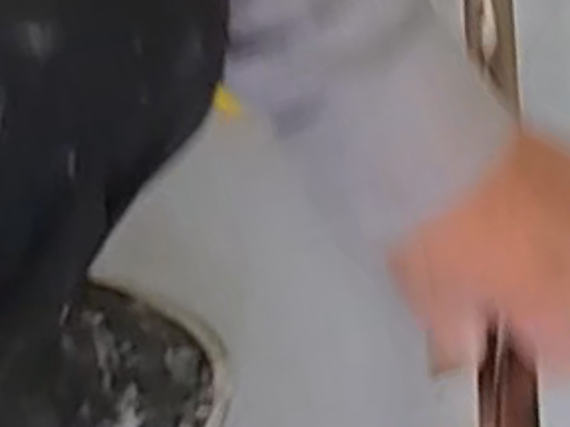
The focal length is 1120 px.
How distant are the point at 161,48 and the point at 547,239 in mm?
187

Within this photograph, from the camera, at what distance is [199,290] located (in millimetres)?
684

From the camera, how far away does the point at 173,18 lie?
284mm

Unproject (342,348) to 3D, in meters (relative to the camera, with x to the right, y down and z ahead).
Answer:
(0.035, 0.080, 0.668)

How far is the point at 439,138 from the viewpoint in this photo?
1.282ft

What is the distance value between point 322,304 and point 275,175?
0.278 feet

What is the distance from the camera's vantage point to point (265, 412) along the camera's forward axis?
662mm

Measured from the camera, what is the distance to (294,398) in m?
0.66

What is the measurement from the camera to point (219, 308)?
2.238ft

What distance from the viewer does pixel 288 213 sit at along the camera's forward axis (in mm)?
689

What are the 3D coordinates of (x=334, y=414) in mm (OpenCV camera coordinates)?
(30, 116, 656)

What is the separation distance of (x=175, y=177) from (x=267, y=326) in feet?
0.35

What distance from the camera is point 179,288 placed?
685mm

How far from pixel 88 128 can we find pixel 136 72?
0.064 ft

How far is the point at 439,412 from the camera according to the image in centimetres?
64.5

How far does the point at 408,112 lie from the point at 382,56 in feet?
0.07

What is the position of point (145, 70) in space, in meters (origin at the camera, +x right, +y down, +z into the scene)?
(-0.034, -0.036, 0.284)
